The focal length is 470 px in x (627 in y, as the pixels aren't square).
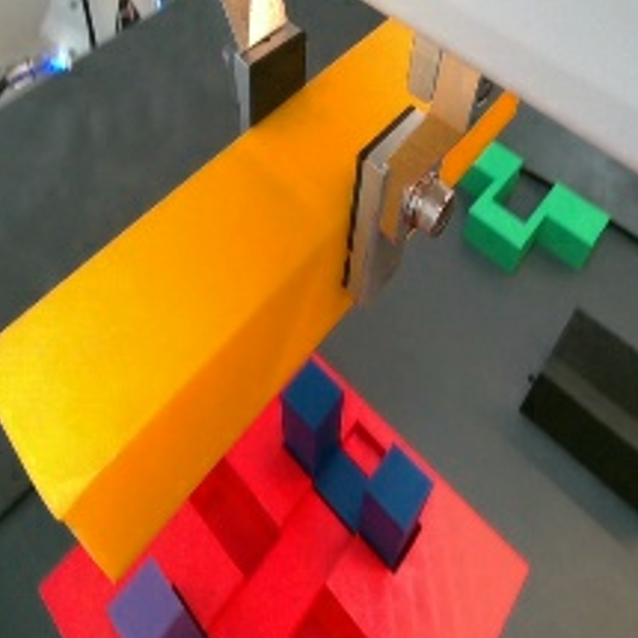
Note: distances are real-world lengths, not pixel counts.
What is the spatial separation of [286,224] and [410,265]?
392 mm

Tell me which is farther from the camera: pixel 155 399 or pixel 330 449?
pixel 330 449

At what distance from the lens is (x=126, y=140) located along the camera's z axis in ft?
1.364

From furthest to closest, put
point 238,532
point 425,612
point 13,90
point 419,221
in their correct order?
point 13,90
point 238,532
point 425,612
point 419,221

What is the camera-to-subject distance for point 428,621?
0.296 metres

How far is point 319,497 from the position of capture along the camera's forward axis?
0.342 m

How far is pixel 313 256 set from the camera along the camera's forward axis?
0.430ft

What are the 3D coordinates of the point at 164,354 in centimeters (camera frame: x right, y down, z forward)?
(-3.7, 0.6, 11.0)

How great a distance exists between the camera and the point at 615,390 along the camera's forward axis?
0.428 m

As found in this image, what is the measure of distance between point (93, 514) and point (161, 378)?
2.7 cm

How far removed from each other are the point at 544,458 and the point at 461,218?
225 millimetres

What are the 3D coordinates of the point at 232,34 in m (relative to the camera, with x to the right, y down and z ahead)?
(-0.026, -0.065, 0.139)

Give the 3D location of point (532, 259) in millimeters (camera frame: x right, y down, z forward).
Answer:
(231, -48, 518)

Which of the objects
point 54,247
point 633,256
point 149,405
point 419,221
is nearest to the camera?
point 149,405

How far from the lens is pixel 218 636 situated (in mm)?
294

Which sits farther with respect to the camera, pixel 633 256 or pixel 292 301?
pixel 633 256

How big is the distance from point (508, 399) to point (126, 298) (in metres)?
0.394

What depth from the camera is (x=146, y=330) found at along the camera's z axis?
113mm

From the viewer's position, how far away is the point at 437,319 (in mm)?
476

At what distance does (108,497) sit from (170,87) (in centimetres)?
40.3

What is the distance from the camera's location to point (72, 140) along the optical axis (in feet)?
1.275

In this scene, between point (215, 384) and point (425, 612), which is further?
point (425, 612)

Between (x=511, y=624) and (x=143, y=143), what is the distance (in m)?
0.429
